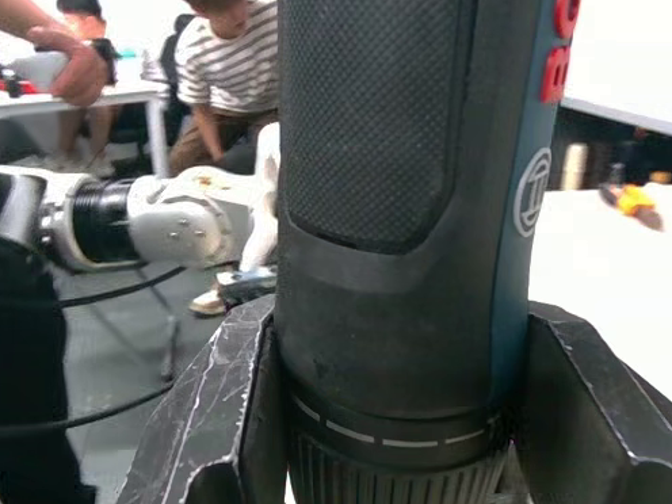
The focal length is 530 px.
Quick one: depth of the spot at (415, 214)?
2.4 inches
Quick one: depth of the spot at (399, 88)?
2.3 inches
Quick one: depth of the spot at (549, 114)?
2.5 inches
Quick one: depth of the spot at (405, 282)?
2.5 inches
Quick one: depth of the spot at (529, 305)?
3.2 inches
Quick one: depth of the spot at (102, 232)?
12.8 inches
